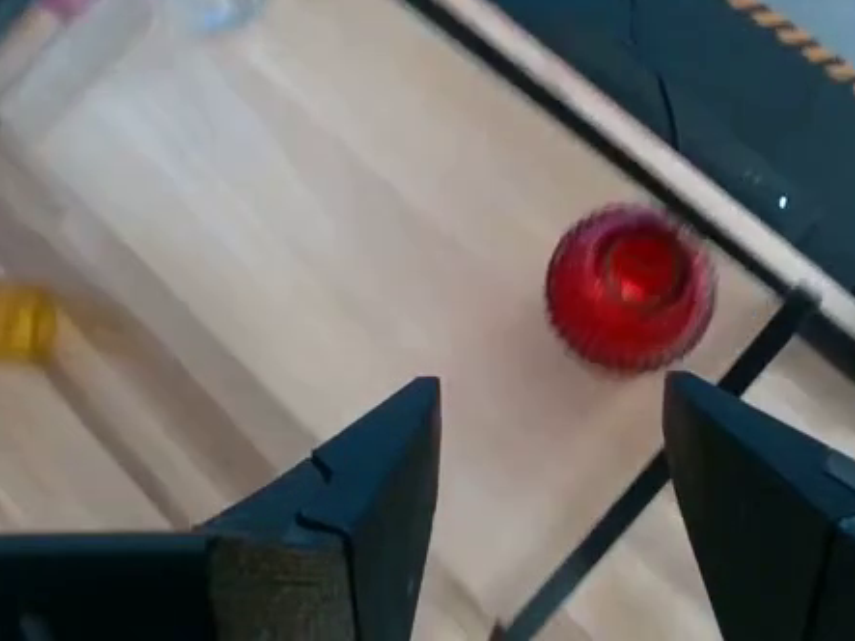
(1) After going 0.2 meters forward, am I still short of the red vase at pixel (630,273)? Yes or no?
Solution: No
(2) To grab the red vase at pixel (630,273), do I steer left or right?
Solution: Right
